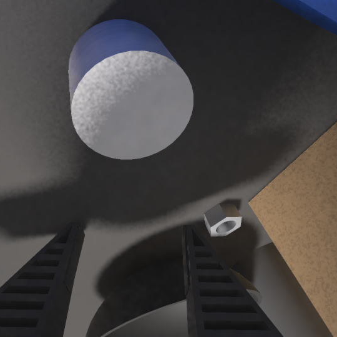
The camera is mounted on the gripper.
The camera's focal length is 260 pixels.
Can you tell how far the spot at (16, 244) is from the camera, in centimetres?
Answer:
12.7 centimeters.
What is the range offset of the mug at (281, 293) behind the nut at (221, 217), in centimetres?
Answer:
4.7 centimeters.
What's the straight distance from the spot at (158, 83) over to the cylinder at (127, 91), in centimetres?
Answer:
0.8 centimeters.
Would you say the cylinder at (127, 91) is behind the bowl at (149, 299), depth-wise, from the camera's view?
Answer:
No.
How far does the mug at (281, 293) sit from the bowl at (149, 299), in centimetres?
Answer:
11.3 centimeters.
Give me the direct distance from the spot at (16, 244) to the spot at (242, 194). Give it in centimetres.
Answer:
12.5 centimeters.
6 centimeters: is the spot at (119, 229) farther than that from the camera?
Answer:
Yes.
